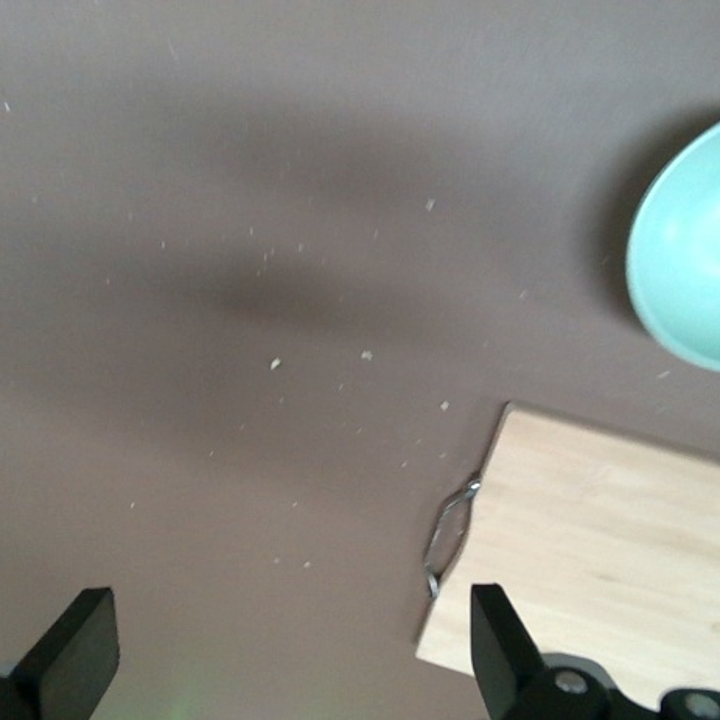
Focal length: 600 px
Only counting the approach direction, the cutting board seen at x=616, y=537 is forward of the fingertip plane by twenty-four centimetres.
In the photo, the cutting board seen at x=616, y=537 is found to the right of the gripper.
